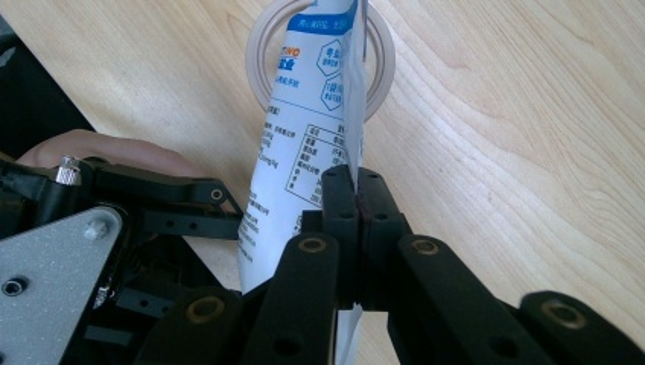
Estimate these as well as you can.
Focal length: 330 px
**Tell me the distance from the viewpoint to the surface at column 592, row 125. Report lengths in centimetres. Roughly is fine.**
27 centimetres.

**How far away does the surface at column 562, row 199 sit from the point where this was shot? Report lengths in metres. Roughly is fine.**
0.27 metres.

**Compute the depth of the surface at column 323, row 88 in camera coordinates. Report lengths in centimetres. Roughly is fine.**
11 centimetres.

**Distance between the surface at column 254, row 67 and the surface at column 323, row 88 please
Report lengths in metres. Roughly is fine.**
0.07 metres.

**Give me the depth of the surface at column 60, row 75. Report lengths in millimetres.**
260 millimetres.

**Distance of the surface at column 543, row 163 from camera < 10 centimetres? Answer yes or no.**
No.

